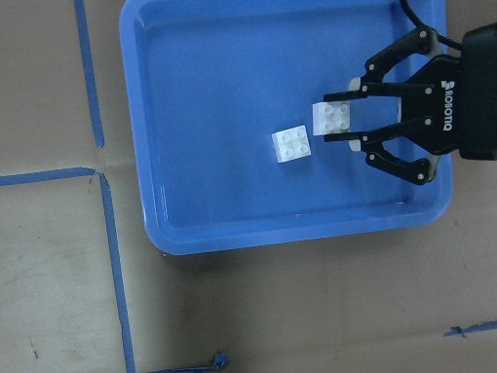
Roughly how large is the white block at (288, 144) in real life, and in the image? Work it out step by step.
Real span ≈ 3.6 cm
Opposite edges: (275, 148), (307, 140)
Span in the image = √((307 - 275)² + (148 - 140)²) = 33 px
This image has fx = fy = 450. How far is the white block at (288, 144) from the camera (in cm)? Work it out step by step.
Distance from the camera = focal length × real span / span in the image = 450 × 3.6 / 33 = 49.1 cm
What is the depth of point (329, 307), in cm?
52.8
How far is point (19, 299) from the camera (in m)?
0.497
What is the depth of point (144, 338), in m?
0.514
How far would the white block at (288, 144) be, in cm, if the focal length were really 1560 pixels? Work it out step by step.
Distance from the camera = focal length × real span / span in the image = 1560 × 3.6 / 33 = 170.2 cm
